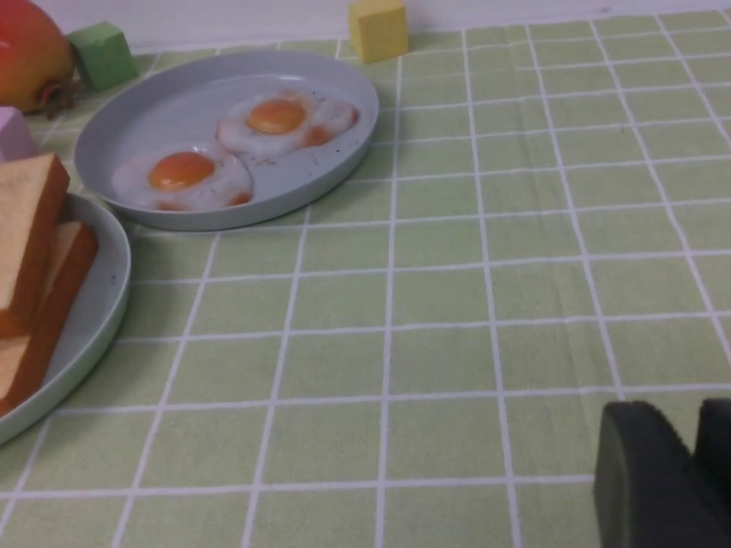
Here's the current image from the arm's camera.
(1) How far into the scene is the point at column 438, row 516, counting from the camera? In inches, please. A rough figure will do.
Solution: 10in
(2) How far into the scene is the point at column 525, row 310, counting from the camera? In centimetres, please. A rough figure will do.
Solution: 31cm
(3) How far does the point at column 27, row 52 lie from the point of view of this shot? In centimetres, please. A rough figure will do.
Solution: 46cm
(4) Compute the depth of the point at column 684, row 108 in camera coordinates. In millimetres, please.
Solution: 416mm
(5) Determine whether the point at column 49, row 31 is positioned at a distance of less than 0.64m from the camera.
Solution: Yes
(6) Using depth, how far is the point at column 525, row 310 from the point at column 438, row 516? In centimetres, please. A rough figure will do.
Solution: 11cm
